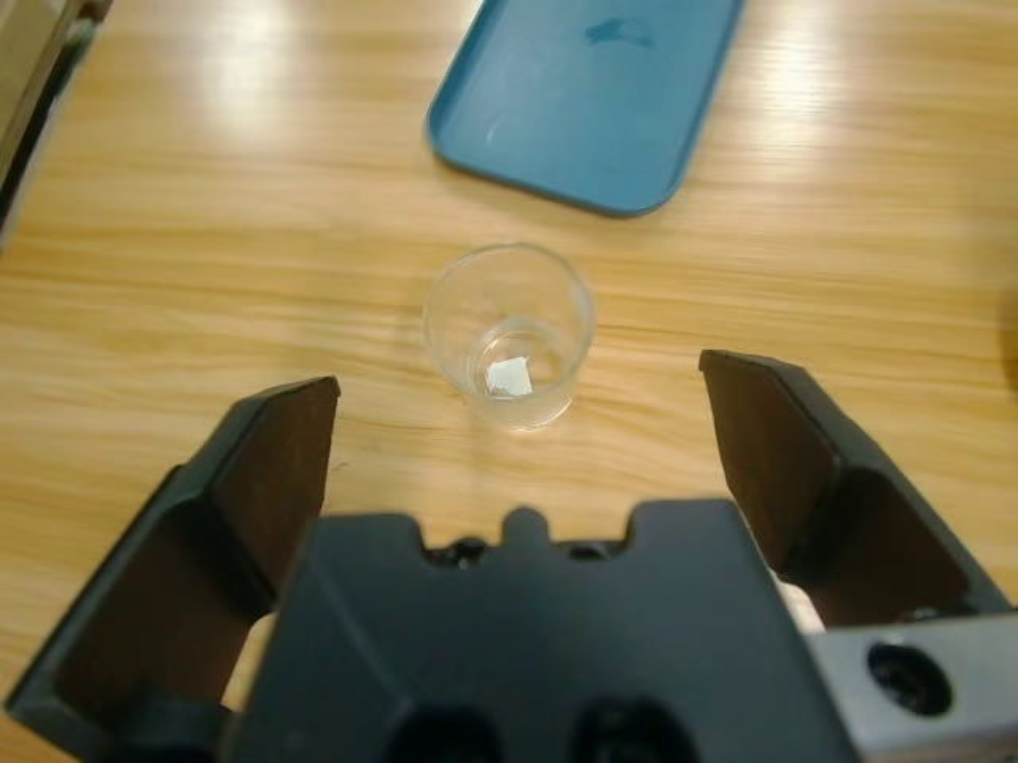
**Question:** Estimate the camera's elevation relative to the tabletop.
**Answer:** 26.8 cm

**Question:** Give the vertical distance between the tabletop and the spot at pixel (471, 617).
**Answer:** 21.7 cm

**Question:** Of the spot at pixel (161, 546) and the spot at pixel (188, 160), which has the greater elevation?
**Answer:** the spot at pixel (161, 546)

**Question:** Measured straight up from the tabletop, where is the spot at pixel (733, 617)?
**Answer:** 21.7 cm

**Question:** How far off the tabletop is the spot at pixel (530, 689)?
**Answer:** 22.1 cm

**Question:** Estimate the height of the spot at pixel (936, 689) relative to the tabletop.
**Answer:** 21.3 cm

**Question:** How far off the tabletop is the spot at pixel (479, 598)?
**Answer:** 21.5 cm

